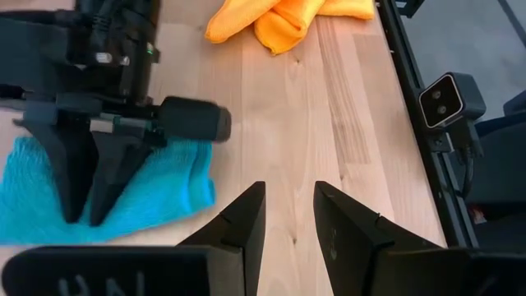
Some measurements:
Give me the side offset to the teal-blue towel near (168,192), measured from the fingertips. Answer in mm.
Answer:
left: 92
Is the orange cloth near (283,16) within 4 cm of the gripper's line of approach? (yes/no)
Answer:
no
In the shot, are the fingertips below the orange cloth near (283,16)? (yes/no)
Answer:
yes
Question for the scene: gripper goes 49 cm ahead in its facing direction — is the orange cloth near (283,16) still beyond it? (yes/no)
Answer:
no
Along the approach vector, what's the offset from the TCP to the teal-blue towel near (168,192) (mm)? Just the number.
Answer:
103
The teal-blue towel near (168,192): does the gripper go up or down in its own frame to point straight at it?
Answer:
down
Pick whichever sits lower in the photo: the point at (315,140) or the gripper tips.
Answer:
the gripper tips
